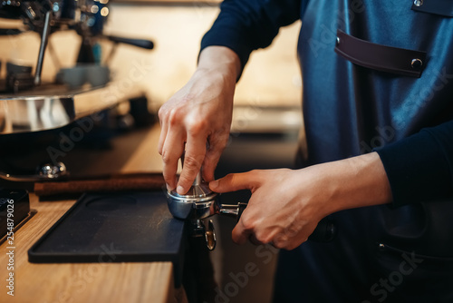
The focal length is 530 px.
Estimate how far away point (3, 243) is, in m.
0.580
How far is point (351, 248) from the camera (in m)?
0.752
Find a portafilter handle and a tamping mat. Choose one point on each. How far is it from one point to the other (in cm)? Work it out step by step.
Portafilter handle: at (316, 236), depth ≈ 60.5 cm
Tamping mat: at (115, 231), depth ≈ 57.5 cm
Offset across the image ≈ 22.4 cm
Depth offset = 60.5 - 57.5 = 3.0 cm
Distance = √(offset across the image² + depth offset²) = √(22.4² + 3.0²) = 22.6 cm
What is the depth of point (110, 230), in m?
0.577
